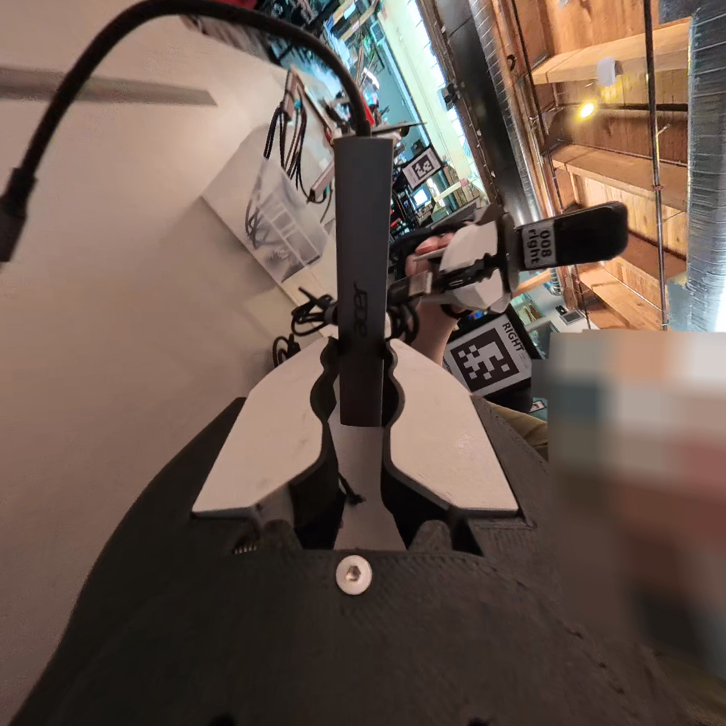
> In the actual world, point column 595, row 89 is how far from point column 49, row 318?
[1] 22629 mm
[2] 11686 mm
[3] 6034 mm
[3]
> In the actual world, point column 253, row 493 is how far from point column 43, row 246?
[1] 122 mm
[2] 241 mm
[3] 475 mm
[2]
> In the actual world, point column 195, row 408 is how far from point column 281, row 142?
[1] 187 mm
[2] 637 mm
[3] 345 mm
[3]
> Where along the depth axis is point column 195, row 408, counting from the camera?
[1] 57 mm
[2] 115 mm
[3] 234 mm
[4] 475 mm
[3]
